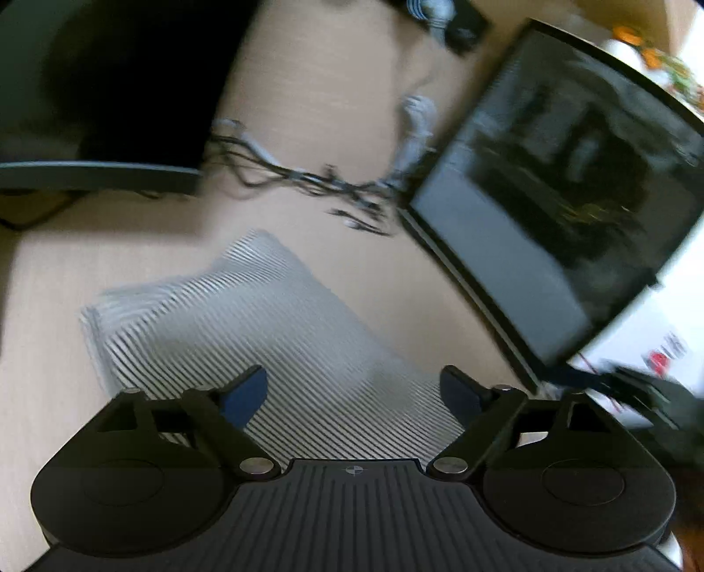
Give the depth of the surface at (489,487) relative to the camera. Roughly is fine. ~50 millimetres
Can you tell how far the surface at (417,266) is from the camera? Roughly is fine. ~452 millimetres
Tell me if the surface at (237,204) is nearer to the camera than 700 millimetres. yes
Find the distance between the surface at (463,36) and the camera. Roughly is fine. ~357 millimetres
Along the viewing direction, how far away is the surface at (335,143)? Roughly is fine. ~447 millimetres
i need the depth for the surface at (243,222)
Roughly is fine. ~335 millimetres
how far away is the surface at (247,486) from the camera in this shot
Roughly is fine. ~52 millimetres
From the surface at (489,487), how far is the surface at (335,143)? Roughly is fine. ~468 millimetres
